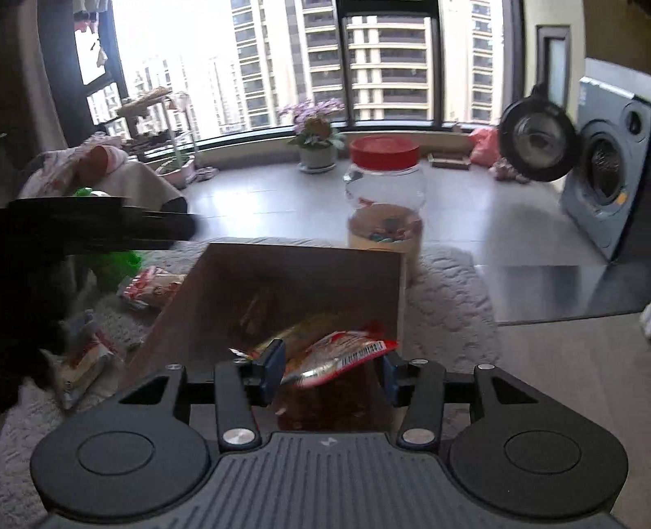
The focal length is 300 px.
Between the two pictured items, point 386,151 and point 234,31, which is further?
point 234,31

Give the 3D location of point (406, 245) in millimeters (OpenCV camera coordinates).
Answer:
(77, -18, 283)

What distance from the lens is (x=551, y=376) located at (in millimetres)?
690

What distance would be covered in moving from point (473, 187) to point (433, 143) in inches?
22.72

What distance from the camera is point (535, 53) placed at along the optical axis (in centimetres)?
134.9

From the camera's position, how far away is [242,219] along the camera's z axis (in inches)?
65.71

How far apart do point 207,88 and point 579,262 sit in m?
2.883

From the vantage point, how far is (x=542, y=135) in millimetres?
1253

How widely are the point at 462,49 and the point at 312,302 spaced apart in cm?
238.4

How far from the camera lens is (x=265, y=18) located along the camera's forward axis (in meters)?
1.765

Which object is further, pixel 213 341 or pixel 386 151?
pixel 213 341

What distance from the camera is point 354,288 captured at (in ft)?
0.899

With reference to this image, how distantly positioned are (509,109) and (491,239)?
763 mm

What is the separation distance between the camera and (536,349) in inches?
30.48

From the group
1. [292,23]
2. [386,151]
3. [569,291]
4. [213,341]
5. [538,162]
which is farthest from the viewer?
[292,23]

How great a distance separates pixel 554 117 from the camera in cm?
112.0

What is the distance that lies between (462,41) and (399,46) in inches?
19.22

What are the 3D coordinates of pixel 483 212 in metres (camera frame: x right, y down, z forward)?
(0.848, -0.288, 1.467)

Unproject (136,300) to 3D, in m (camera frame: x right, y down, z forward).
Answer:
(-0.230, 0.041, 0.317)

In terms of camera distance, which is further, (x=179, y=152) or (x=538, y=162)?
(x=179, y=152)

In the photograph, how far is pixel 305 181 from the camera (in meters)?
1.930

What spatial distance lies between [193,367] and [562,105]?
2182mm

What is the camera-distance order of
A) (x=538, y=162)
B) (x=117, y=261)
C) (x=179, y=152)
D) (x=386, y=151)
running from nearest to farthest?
(x=386, y=151), (x=117, y=261), (x=538, y=162), (x=179, y=152)
